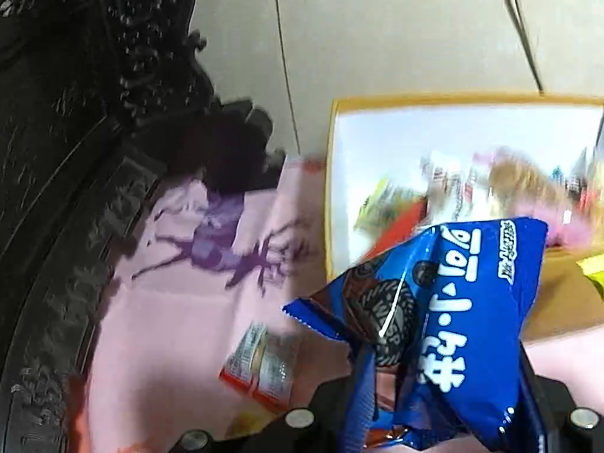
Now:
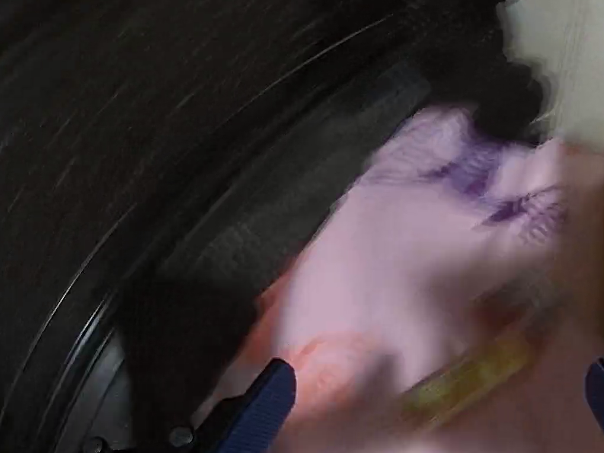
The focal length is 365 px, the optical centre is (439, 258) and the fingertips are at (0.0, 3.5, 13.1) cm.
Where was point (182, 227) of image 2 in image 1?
out of view
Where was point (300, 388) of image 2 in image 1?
out of view
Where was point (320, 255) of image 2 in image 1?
[98, 376]
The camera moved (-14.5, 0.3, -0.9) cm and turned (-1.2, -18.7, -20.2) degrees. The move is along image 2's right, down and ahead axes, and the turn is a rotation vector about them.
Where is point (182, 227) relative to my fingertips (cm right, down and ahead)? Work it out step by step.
In image 1: out of view, so can't triangulate
Depth ≈ 20.0 cm
Right of the camera ≈ -17.3 cm
Down from the camera ≈ -2.0 cm
Offset = (right, down, depth) − fingertips = (-17.3, -2.0, 20.0) − (0.0, 3.5, 13.1) = (-17.3, -5.5, 6.9) cm
Would closing now pinch that exact spot? no
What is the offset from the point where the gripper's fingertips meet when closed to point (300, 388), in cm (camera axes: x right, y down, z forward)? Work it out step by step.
In image 1: out of view, so can't triangulate
Depth ≈ 24.8 cm
Right of the camera ≈ -10.5 cm
Down from the camera ≈ 9.8 cm
Offset = (right, down, depth) − fingertips = (-10.5, 9.8, 24.8) − (0.0, 3.5, 13.1) = (-10.5, 6.3, 11.7) cm
Would closing now pinch that exact spot? no
